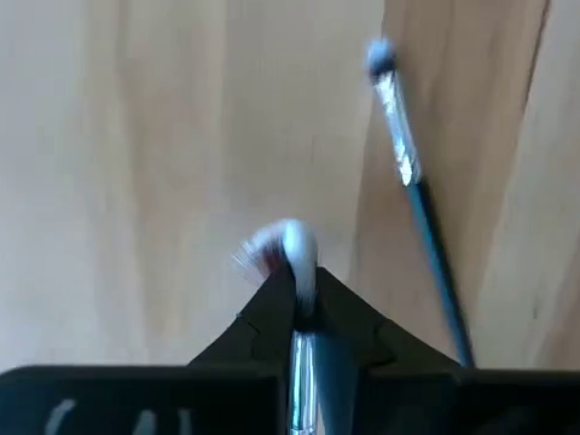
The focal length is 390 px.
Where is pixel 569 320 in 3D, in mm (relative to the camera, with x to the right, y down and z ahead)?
(93, 34, 133)

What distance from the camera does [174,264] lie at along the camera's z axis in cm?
12.7

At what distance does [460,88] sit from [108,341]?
0.461 feet

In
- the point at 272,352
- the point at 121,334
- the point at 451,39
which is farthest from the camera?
the point at 121,334

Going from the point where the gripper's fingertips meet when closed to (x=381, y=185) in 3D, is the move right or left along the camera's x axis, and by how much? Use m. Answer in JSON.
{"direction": "right", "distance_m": 0.023}

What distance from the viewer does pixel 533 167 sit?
4.68 inches

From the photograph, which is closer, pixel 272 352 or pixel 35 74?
pixel 272 352

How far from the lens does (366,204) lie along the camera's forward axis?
0.12 m

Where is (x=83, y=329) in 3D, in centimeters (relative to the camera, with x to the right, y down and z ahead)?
(-7.3, 4.0, 13.4)

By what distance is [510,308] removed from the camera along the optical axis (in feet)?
0.43

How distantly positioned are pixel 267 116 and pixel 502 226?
0.08 m

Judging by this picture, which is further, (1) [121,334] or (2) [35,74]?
(1) [121,334]

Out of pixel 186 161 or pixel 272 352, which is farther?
pixel 186 161

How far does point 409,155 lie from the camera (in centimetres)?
11.7

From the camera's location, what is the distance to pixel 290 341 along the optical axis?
6.6cm

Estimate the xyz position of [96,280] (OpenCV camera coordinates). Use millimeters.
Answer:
(-66, 22, 129)

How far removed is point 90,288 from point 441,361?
114 millimetres

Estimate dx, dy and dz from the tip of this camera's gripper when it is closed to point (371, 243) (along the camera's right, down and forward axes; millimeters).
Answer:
(21, -12, 15)

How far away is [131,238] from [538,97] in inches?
5.07

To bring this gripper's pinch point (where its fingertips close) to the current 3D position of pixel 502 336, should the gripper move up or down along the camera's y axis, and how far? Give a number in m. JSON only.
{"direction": "down", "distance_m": 0.020}

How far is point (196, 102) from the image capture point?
0.11m

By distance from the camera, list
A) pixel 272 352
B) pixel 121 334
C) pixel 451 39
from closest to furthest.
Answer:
pixel 272 352, pixel 451 39, pixel 121 334

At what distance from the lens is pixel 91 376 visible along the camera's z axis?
3.3 cm

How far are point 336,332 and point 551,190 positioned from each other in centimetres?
9.0

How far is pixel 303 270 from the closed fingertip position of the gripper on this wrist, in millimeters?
7

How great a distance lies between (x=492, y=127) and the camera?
116mm
